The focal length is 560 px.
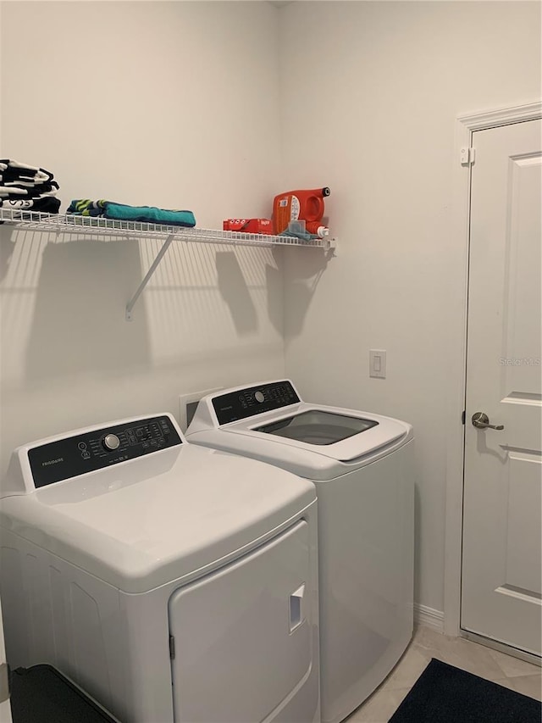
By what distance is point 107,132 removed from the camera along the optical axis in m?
1.92

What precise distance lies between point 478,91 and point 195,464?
1704 millimetres

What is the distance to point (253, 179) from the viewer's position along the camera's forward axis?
8.30 feet

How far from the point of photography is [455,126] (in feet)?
7.02

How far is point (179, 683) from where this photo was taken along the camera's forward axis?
4.11 feet

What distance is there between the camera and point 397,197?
7.63ft

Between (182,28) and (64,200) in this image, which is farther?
(182,28)

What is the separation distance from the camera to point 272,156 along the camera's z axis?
2.63 m

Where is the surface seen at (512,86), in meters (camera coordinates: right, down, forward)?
(0.87, -0.99, 2.00)

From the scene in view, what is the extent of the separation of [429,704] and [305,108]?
2496 mm

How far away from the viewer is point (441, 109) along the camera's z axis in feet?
7.13

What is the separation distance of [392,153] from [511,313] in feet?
2.70

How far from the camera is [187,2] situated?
2172 millimetres

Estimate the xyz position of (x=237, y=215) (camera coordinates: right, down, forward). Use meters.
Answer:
(-0.15, -0.64, 2.46)

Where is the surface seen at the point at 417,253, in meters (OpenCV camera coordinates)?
(0.60, -0.45, 2.30)

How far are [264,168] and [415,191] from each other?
72 cm

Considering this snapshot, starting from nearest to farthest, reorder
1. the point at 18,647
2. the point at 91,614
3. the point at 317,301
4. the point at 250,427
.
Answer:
the point at 91,614 → the point at 18,647 → the point at 250,427 → the point at 317,301

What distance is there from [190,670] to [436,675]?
1291mm

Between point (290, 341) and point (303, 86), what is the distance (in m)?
1.18

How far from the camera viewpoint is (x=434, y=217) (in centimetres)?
223

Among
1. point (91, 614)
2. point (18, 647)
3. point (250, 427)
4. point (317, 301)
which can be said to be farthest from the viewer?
point (317, 301)

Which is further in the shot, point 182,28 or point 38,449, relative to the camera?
point 182,28

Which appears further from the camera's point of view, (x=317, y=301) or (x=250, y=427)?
(x=317, y=301)
